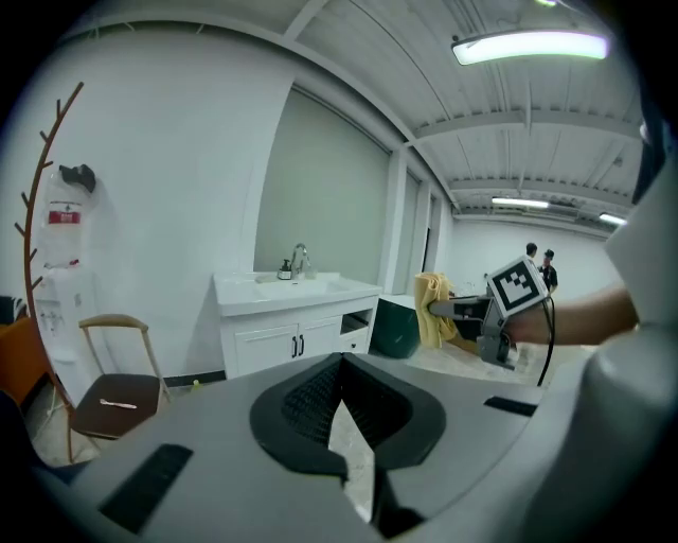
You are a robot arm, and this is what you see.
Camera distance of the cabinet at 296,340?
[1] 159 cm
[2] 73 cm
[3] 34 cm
2
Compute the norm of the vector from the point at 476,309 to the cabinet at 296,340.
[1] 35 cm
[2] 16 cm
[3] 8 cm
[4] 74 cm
4
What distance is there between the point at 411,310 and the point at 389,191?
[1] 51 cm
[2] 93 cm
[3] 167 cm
3
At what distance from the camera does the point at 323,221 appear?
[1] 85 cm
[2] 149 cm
2
